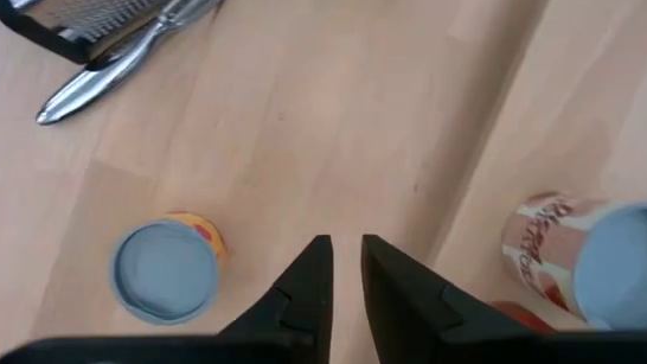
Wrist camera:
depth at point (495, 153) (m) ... 0.224
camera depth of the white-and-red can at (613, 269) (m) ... 0.180
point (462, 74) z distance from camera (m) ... 0.263
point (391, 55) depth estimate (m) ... 0.258
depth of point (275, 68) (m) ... 0.252
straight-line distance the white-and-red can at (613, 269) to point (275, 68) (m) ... 0.213
